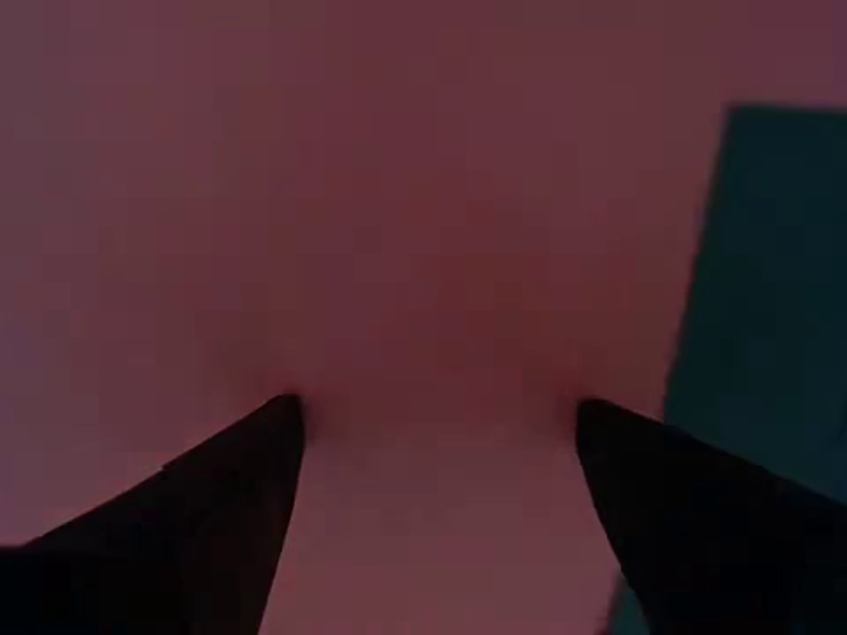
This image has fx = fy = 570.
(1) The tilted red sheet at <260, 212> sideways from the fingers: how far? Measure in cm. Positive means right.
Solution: -3.1
